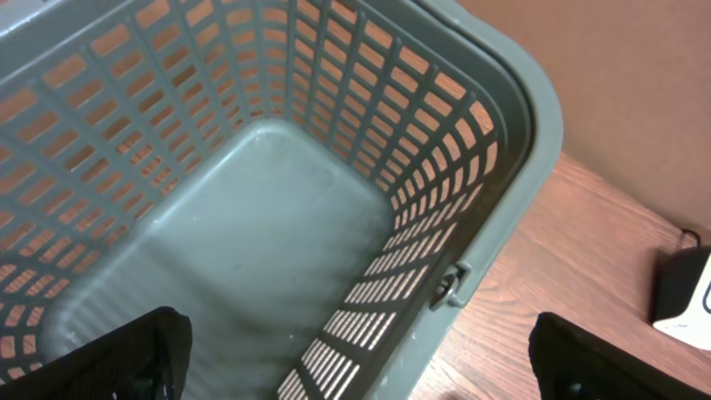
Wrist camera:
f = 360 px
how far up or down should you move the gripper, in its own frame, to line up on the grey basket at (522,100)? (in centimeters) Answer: For the arm to point straight at the grey basket at (522,100), its up/down shift in the gripper's frame is 3.1 cm up.
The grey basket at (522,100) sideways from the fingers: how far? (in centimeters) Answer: The left/right gap between the gripper fingers and the grey basket at (522,100) measures 10.2 cm to the right.
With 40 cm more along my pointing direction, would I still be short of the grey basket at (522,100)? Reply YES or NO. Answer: NO
